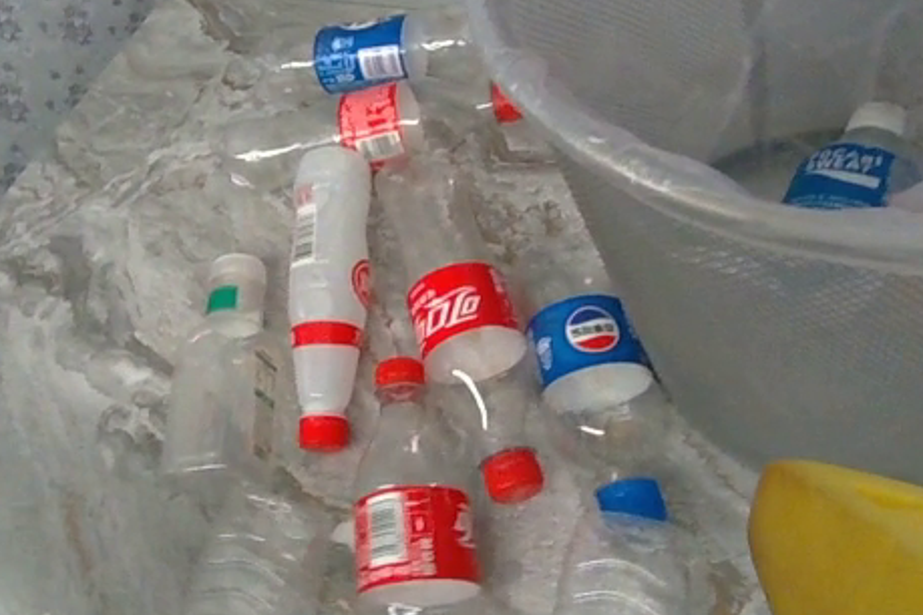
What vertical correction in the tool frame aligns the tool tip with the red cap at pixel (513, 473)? The gripper should go 22.2 cm down.
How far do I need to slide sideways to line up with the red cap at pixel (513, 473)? Estimate: 7.9 cm to the right.
